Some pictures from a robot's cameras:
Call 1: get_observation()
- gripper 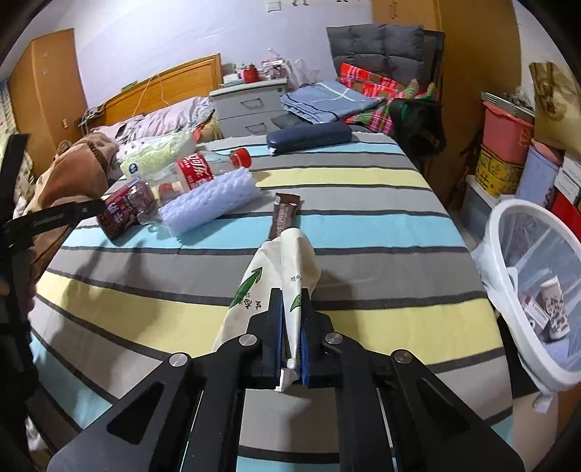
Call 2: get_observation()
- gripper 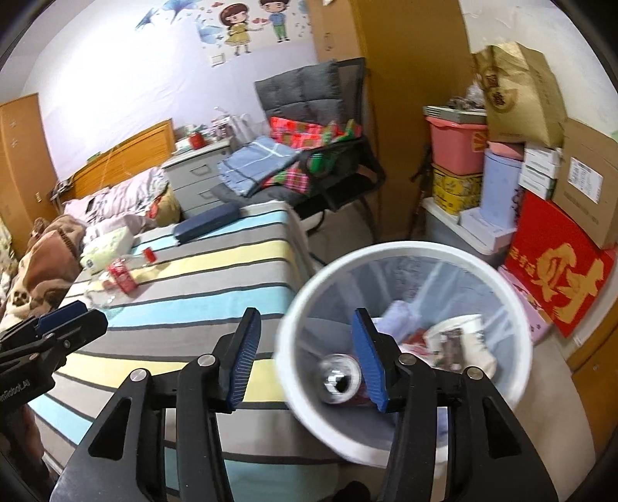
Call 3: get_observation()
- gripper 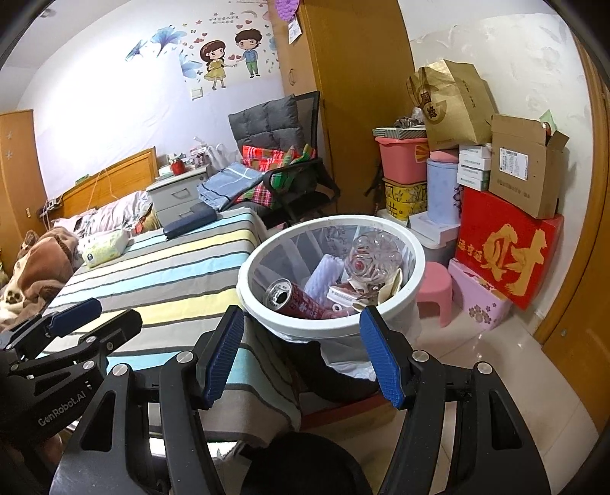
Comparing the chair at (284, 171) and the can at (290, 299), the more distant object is the chair.
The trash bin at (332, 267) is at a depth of 35 centimeters.
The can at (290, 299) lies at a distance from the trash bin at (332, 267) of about 10 centimeters.
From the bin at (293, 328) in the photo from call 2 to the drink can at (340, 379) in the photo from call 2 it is 6 centimeters.
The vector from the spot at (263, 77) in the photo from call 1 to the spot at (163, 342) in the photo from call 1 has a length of 126 centimeters.
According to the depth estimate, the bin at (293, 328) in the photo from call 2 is 21 centimeters from the camera.
